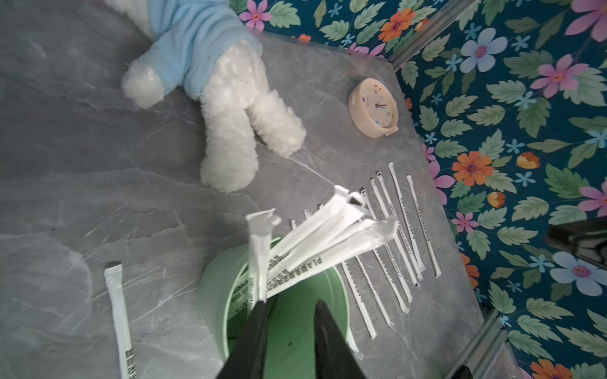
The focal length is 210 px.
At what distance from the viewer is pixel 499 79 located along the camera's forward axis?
0.51 m

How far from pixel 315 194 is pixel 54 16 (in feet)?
1.35

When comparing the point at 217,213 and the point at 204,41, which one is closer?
the point at 204,41

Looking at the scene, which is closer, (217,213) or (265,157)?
(217,213)

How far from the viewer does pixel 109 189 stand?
0.24 meters

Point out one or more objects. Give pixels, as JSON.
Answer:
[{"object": "storage container", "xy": [279, 315]}]

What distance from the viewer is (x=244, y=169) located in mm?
273

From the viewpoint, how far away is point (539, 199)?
1.592 ft

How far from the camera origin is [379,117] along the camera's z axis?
484 mm

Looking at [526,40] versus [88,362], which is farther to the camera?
[526,40]

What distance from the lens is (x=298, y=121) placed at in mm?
331

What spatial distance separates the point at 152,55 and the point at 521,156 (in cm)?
74.3

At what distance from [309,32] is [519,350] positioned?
0.92 meters

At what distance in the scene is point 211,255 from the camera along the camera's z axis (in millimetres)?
277

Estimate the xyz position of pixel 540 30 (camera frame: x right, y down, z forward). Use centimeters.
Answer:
(51.7, -31.4, 44.4)

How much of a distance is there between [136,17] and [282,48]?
0.841 ft

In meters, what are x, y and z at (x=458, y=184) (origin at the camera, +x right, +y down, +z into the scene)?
(0.478, -0.018, 0.612)

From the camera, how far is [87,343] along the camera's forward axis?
0.678 feet
